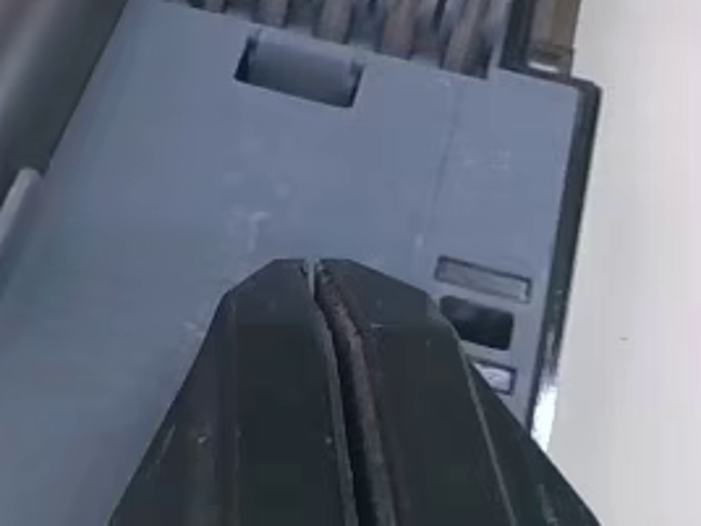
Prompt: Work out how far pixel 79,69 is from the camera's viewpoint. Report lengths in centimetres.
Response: 11.4cm

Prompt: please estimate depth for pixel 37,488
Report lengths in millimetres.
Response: 94mm

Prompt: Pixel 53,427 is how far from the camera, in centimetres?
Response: 9.6cm

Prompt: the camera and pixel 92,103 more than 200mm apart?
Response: no

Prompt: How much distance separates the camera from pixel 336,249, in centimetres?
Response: 10.9cm

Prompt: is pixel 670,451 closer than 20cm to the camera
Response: yes

